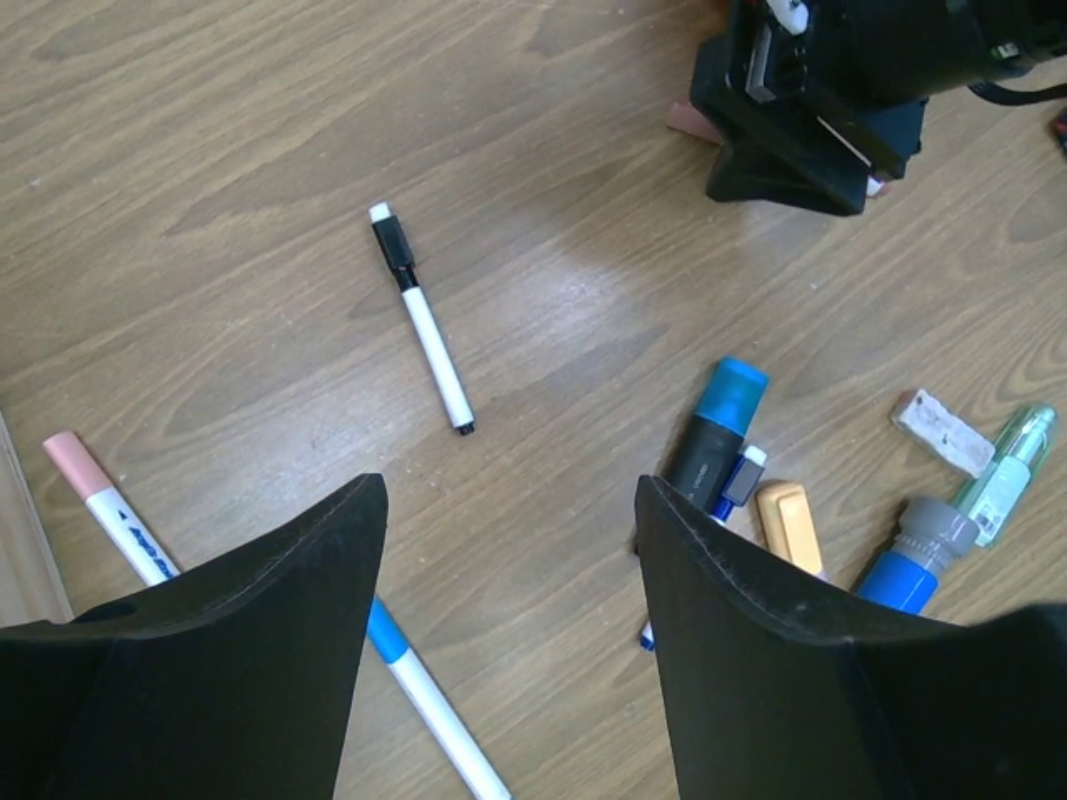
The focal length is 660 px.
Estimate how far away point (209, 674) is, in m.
0.071
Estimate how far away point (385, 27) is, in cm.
30.9
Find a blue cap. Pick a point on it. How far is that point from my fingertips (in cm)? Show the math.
Where the fingertips would meet: pixel (509, 490), depth ≈ 14.9 cm
Blue cap: pixel (736, 390), depth ≈ 31.2 cm
Forward = object depth - fingertip depth = 31.2 - 14.9 = 16.3 cm
Right of the fingertips ≈ 10.1 cm
Down from the fingertips ≈ -2.7 cm
Total distance = sqrt(forward^2 + right^2 + down^2) = sqrt(16.3^2 + 10.1^2 + (-2.7)^2) = 19.4 cm
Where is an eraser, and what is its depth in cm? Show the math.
Location: (921, 415)
Opposite edges: (899, 400), (988, 464)
Span in the image = sqrt((988 - 899)^2 + (464 - 400)^2) = 110 px
Physical span ≈ 5.7 cm
Distance = focal length * physical span / span in the image = 660 * 5.7 / 110 = 34.2 cm
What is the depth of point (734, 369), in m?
0.313
